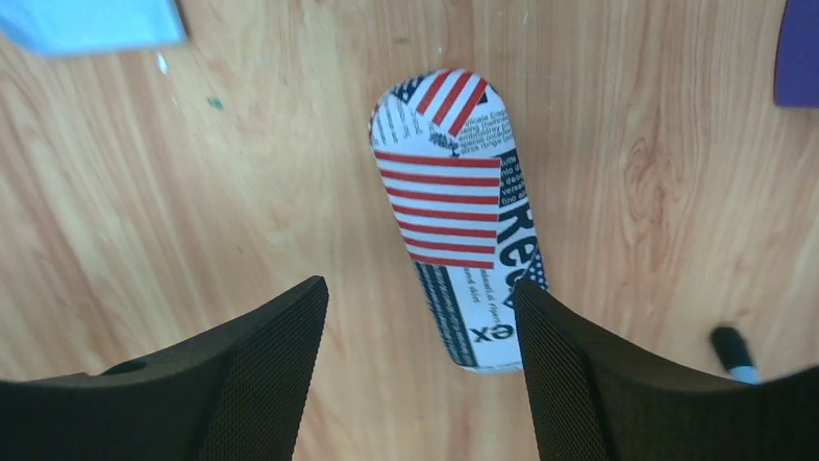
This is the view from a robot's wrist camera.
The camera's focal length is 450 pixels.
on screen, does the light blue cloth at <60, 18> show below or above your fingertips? above
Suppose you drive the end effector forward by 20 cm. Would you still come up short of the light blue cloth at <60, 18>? no
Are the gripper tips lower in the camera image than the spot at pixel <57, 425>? no
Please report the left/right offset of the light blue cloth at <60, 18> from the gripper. 14.5 cm left
